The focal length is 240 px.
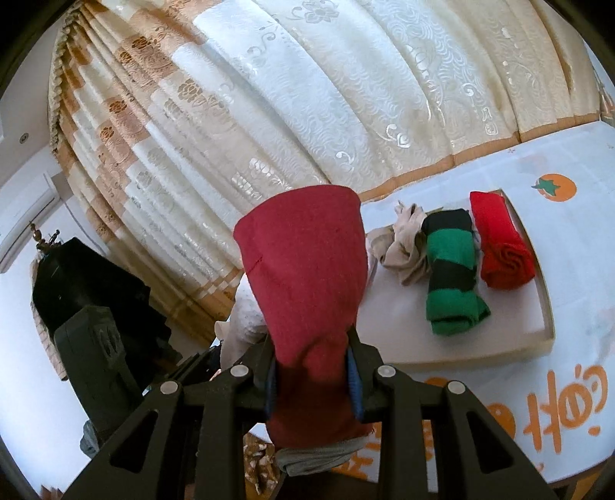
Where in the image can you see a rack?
(40, 242)

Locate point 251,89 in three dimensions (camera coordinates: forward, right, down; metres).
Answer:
(0.457, -0.147, -0.436)

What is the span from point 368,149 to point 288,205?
48.4 cm

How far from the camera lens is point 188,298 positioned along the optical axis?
4.673 feet

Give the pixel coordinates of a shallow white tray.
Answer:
(534,319)

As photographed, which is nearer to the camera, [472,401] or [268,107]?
[472,401]

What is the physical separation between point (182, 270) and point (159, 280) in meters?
0.335

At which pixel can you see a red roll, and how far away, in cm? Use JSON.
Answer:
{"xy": [503, 246], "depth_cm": 17.9}

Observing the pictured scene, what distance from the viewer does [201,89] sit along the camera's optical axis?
1.543 feet

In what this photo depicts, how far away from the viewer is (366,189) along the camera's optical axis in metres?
0.585

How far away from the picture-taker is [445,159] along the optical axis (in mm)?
444

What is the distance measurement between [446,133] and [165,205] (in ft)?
3.264

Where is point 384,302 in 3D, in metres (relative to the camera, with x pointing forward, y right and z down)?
(0.326, 0.106, 0.054)

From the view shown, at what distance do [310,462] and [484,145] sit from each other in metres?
0.601

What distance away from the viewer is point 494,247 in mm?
194

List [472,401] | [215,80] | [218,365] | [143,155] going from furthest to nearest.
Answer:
[143,155] > [215,80] > [218,365] > [472,401]

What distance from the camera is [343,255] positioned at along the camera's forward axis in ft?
0.324

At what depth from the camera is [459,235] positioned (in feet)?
0.722

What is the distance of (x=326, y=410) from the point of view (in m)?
0.087

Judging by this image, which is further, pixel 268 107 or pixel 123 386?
pixel 268 107
